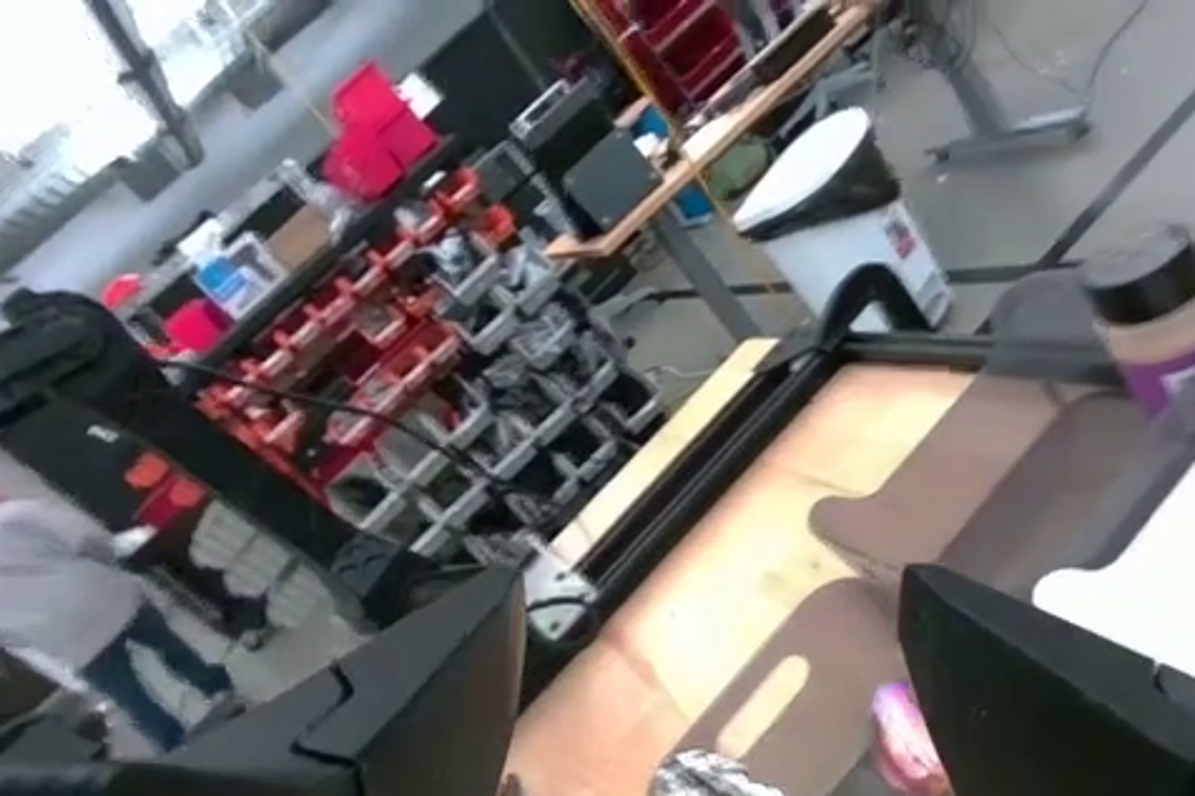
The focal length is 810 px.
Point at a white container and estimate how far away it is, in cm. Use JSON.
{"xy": [824, 217], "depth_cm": 205.4}
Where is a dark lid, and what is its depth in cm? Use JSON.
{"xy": [1143, 277], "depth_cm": 32.7}
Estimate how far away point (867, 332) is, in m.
0.655
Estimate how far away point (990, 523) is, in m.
0.445
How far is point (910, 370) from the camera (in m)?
0.611
